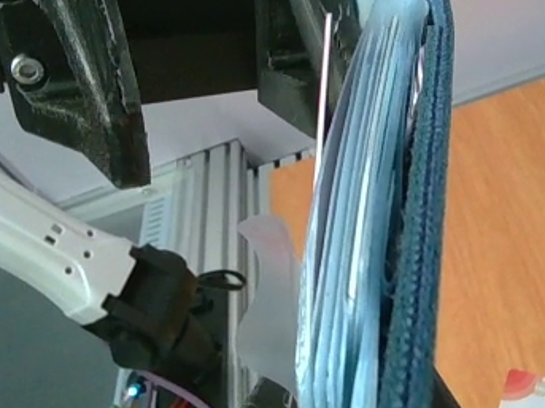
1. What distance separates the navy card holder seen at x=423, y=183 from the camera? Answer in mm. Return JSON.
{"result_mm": 65}
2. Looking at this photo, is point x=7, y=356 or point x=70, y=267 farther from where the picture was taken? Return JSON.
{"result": "point x=7, y=356"}
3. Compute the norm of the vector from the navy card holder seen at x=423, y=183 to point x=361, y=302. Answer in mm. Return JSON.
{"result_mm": 14}
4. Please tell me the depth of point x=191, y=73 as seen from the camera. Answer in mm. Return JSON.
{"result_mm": 173}
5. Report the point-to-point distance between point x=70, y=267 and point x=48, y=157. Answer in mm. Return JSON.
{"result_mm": 387}
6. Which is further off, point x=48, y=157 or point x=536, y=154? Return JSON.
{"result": "point x=48, y=157"}
